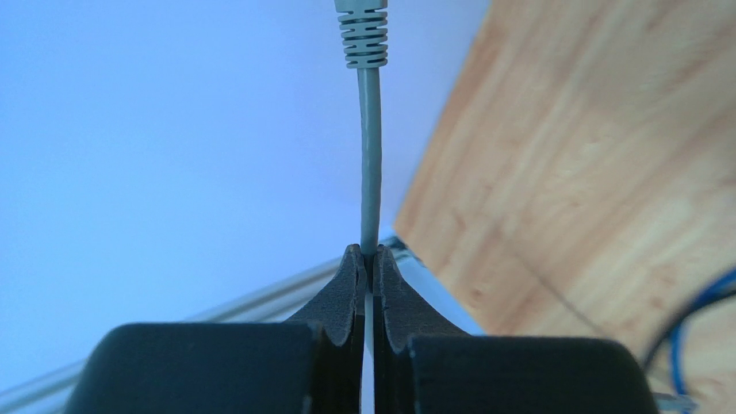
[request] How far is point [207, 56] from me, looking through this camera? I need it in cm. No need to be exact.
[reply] Close to 28 cm.
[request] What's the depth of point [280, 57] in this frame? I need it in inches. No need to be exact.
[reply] 12 in.
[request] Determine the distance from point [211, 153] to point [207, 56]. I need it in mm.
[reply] Around 90 mm.
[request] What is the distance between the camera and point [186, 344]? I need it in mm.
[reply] The camera is 32 mm from point [186, 344].
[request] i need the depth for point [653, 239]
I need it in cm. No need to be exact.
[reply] Roughly 29 cm.
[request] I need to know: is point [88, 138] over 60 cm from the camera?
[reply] no
